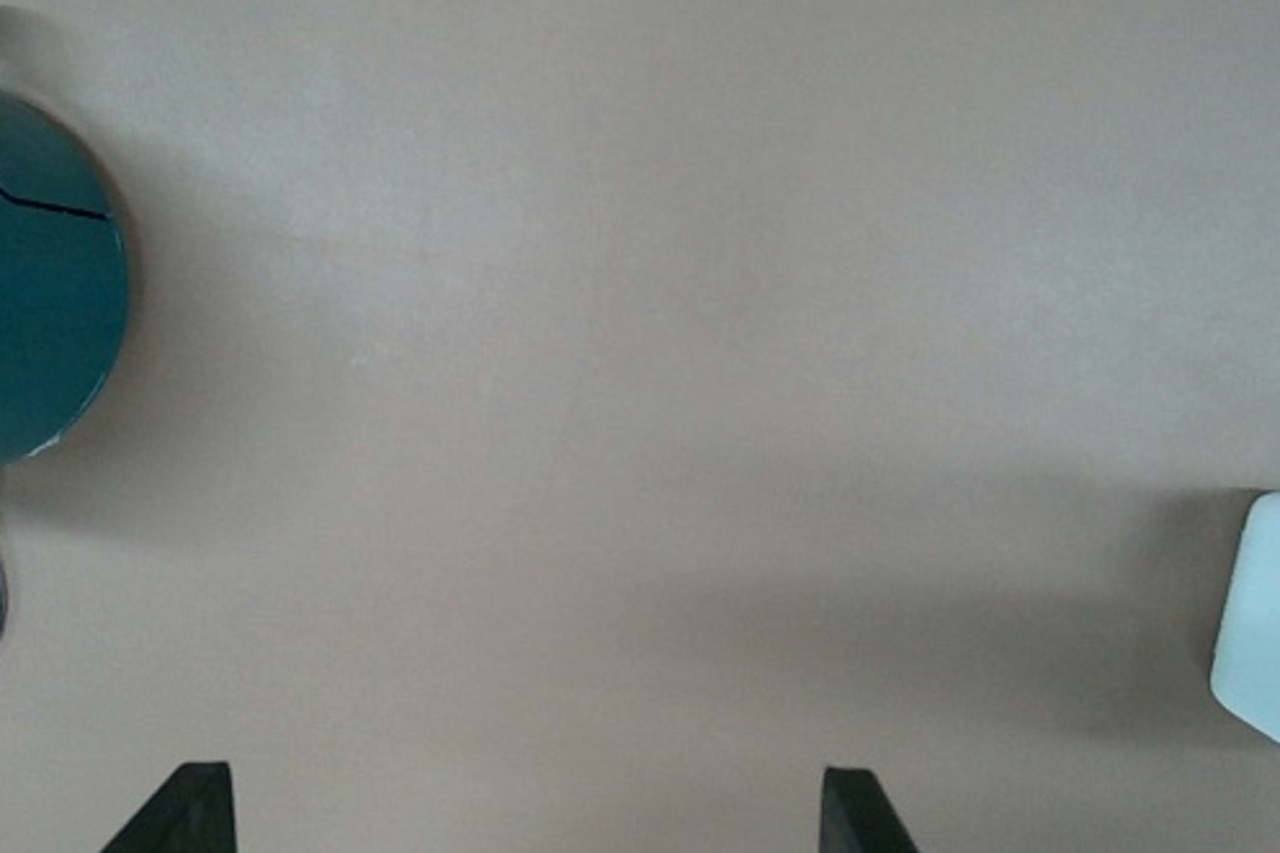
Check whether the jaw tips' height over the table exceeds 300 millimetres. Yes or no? yes
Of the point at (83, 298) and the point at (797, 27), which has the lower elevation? the point at (797, 27)
